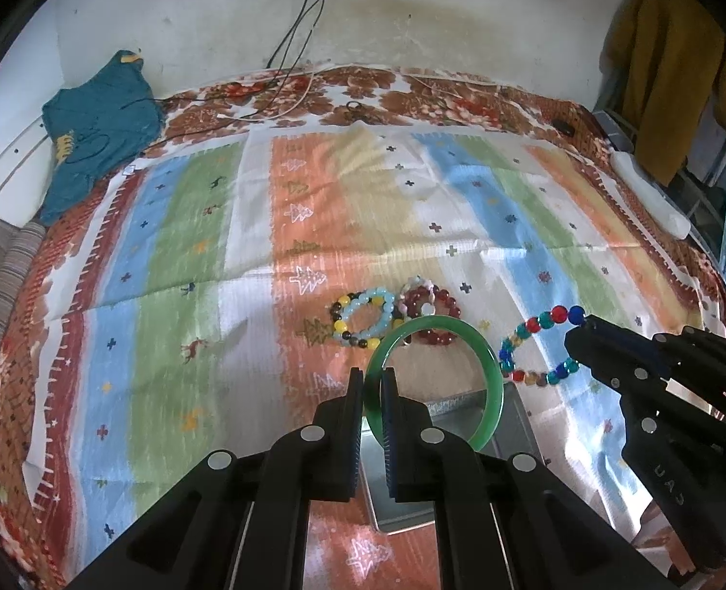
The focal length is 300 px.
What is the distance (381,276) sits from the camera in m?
0.37

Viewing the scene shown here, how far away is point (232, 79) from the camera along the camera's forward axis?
705 millimetres

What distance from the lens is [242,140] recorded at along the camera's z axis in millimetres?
555

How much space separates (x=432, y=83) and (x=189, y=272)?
88.9 cm

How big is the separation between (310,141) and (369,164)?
14.9 centimetres

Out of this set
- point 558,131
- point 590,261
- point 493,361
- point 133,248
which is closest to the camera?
point 493,361

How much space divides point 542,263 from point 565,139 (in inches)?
29.46

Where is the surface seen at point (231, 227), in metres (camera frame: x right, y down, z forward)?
(-0.194, -0.100, 0.399)

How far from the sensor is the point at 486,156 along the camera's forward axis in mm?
596

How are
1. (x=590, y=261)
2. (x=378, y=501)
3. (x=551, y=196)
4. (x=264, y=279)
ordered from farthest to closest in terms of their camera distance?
(x=551, y=196)
(x=590, y=261)
(x=264, y=279)
(x=378, y=501)

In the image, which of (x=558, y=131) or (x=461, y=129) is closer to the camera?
(x=461, y=129)

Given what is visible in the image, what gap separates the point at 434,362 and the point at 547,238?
0.33 m

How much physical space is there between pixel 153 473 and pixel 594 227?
2.772ft

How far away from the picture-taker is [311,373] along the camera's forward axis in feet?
0.94

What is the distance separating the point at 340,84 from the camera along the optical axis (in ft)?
2.38

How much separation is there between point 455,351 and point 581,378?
182mm

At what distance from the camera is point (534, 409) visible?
26.1 cm

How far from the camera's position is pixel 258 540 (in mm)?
40

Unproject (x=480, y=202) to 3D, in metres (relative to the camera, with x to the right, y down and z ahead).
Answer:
(0.205, -0.165, 0.478)

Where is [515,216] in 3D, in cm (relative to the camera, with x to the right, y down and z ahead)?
(25.8, -13.5, 44.6)

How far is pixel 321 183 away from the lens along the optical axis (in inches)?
18.56

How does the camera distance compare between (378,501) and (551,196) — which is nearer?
(378,501)
